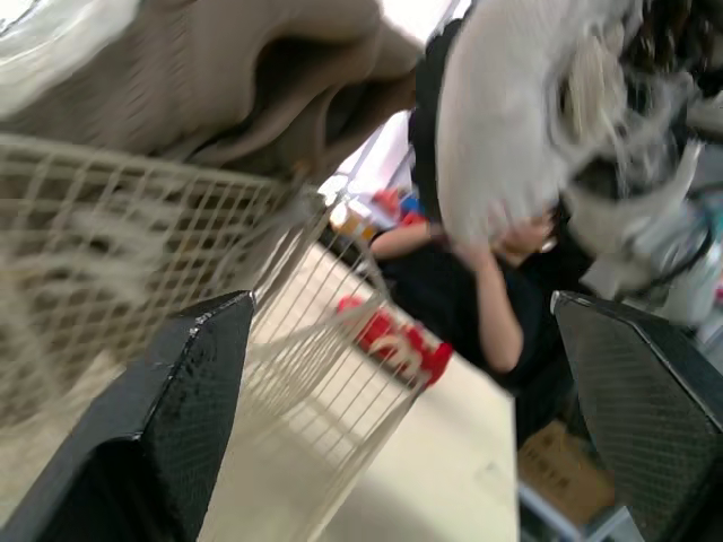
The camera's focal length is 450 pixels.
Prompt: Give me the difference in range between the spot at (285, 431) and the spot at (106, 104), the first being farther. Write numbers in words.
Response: nineteen centimetres

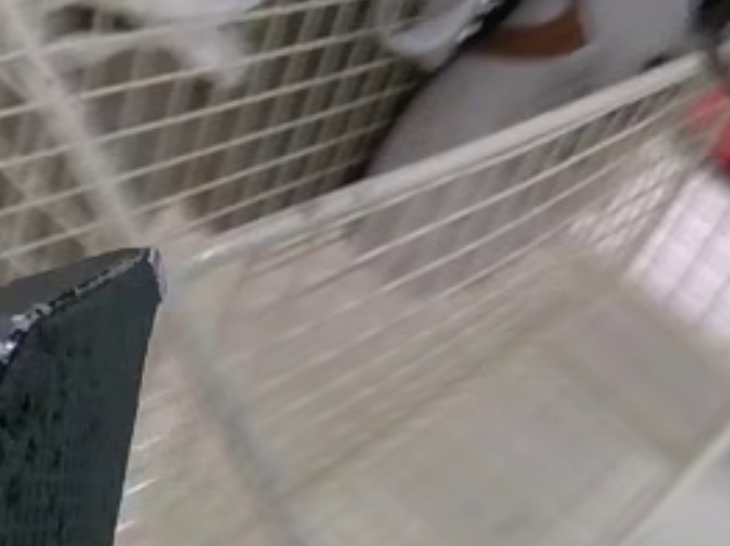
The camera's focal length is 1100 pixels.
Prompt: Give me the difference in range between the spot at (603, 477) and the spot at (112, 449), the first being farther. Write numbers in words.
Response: twenty-five centimetres

